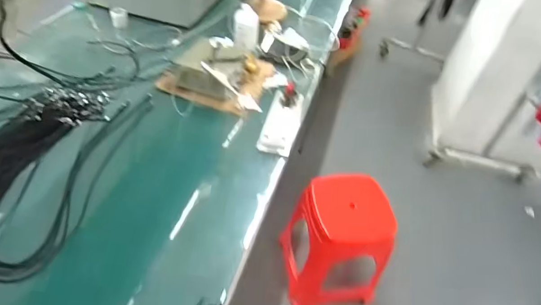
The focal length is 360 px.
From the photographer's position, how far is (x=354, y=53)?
248.3 cm

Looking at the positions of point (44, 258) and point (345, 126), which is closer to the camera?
point (44, 258)

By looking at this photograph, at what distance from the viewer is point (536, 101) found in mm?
1353

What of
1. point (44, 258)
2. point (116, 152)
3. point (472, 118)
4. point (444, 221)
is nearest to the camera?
point (44, 258)

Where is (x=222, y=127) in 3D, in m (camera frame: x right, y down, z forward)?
(-0.172, -0.088, 1.293)

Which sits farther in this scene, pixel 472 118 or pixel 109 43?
pixel 472 118

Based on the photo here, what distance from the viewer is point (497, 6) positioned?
1.729 metres

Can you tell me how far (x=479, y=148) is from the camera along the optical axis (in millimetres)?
1817

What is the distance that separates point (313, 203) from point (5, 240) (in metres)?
0.833

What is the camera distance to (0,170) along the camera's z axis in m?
0.790

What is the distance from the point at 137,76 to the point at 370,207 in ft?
2.928

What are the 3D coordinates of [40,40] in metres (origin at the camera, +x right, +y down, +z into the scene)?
(-0.755, -0.366, 1.177)

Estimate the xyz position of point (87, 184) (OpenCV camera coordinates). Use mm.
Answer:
(-420, 73, 826)

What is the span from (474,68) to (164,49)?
1.487 m

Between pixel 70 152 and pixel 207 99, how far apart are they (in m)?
0.389

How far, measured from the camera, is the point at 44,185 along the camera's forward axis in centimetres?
80.4

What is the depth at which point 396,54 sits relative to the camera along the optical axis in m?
2.548

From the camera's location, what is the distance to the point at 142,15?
1.373 meters

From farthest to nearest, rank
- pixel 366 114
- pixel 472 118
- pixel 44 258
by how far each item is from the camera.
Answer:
1. pixel 366 114
2. pixel 472 118
3. pixel 44 258

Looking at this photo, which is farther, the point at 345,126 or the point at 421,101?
the point at 345,126

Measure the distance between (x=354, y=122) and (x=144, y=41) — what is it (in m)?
1.798

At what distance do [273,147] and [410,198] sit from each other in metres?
1.889

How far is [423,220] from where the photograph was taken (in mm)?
2452
